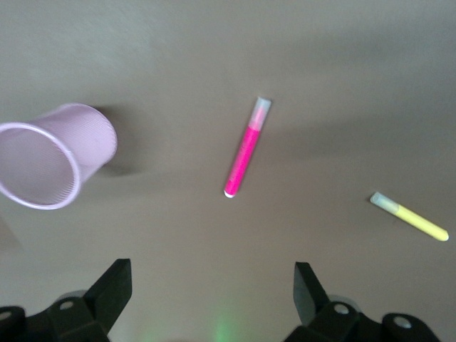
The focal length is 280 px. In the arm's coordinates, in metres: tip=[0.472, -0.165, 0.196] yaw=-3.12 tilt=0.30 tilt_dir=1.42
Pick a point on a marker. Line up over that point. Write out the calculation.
Marker: pixel (244, 153)
Spot straight below the gripper: (229, 161)
Gap right in the picture ≈ 0.019 m
Gap up in the picture ≈ 0.014 m
Picture right, in the arm's axes = (cos(yaw), sin(yaw)) = (cos(-3.12), sin(-3.12)) = (-1.000, -0.022)
Picture up, in the arm's axes = (-sin(yaw), cos(yaw)) = (0.022, -1.000)
Move = gap right · picture right + gap up · picture up = 0.019 · (-1.000, -0.022) + 0.014 · (0.022, -1.000) = (-0.019, -0.014) m
New position = tip + move = (0.472, -0.165) + (-0.019, -0.014) = (0.453, -0.179) m
Length of the move = √((-0.019)² + (-0.014)²) = 0.024 m
Lined up to begin with (within 0.02 m)? 0.024 ≥ 0.02, so no
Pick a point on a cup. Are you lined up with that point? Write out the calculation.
Cup: pixel (50, 153)
Spot straight below the gripper: (229, 161)
Gap right in the picture ≈ -0.218 m
Gap up in the picture ≈ 0.021 m
Picture right, in the arm's axes = (cos(yaw), sin(yaw)) = (cos(-3.12), sin(-3.12)) = (-1.000, -0.022)
Picture up, in the arm's axes = (-sin(yaw), cos(yaw)) = (0.022, -1.000)
Move = gap right · picture right + gap up · picture up = -0.218 · (-1.000, -0.022) + 0.021 · (0.022, -1.000) = (0.218, -0.016) m
New position = tip + move = (0.472, -0.165) + (0.218, -0.016) = (0.690, -0.181) m
Length of the move = √(0.218² + (-0.016)²) = 0.219 m
Lined up (within 0.02 m)? 0.219 ≥ 0.02, so no
